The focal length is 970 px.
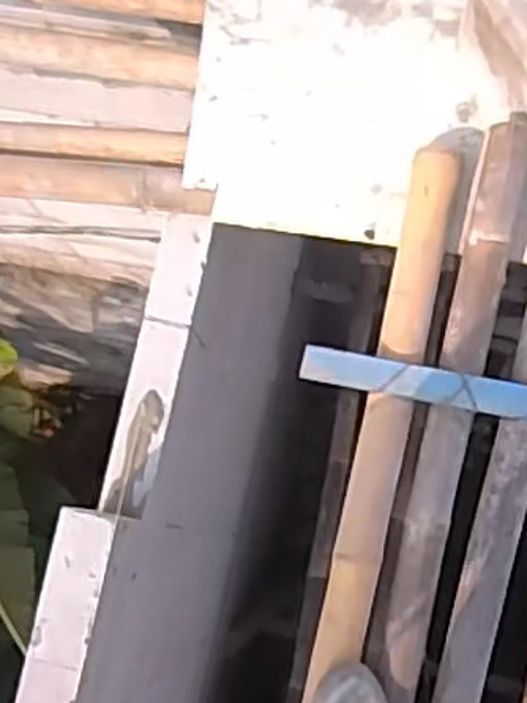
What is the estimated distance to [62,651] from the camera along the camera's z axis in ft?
3.843

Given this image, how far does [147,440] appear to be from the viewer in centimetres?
140.4

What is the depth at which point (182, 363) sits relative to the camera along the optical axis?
4.670 ft

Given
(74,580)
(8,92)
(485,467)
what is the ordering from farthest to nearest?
(8,92)
(485,467)
(74,580)

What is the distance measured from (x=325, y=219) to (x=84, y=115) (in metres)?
0.904

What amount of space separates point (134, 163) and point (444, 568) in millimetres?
721

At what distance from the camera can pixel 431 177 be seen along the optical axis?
4.319 ft

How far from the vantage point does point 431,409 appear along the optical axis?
1.291 m

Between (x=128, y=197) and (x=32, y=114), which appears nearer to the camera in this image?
(x=128, y=197)

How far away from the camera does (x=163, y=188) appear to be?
1444mm

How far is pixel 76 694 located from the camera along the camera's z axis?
116.2 centimetres

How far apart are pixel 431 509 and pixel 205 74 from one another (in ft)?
2.245

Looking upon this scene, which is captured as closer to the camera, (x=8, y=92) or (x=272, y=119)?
(x=272, y=119)

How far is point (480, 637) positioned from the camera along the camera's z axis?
125.3cm

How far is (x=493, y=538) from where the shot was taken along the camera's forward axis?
1.255 m

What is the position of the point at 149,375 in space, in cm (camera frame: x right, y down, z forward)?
(-16.6, 3.7, 141.3)

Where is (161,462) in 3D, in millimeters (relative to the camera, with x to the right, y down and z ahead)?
(-150, 164, 1416)

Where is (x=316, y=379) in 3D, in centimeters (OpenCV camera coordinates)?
(7.0, 3.8, 128.5)

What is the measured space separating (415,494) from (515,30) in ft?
1.919

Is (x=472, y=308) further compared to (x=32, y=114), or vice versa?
(x=32, y=114)

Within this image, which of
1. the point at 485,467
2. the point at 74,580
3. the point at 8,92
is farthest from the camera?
the point at 8,92

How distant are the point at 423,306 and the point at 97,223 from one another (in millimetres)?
1572

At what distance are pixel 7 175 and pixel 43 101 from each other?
29.44 inches
